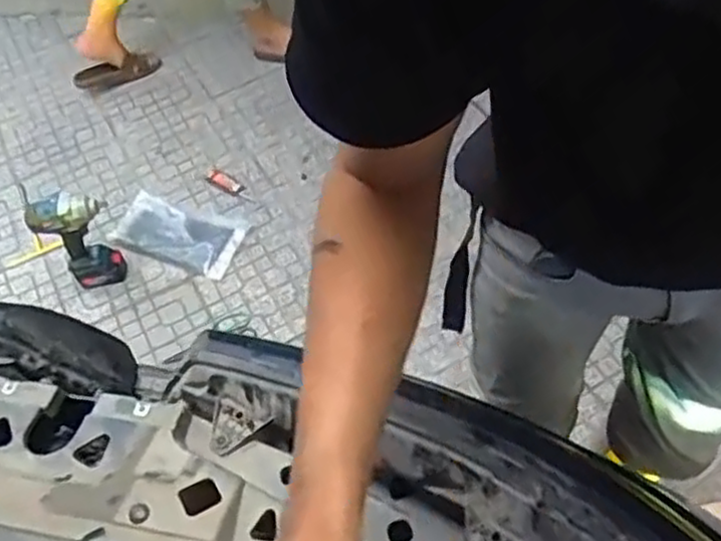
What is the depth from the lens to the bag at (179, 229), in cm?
187.7
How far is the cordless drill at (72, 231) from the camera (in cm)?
175.1
